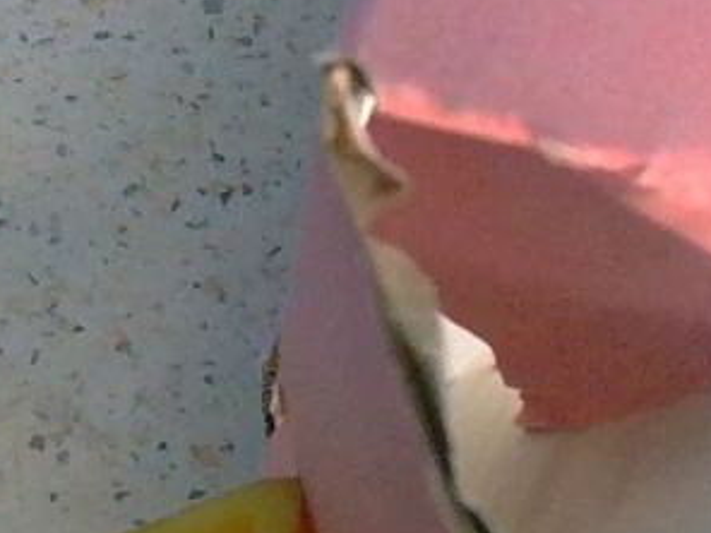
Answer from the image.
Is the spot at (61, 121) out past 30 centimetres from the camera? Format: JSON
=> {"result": false}
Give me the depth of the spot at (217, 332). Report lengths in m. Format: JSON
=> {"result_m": 0.162}
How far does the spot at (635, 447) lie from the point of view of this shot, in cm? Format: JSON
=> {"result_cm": 6.3}
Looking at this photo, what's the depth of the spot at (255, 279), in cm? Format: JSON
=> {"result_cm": 16.6}
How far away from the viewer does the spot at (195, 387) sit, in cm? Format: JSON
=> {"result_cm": 15.8}
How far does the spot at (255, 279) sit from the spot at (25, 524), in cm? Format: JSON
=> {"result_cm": 5.4}
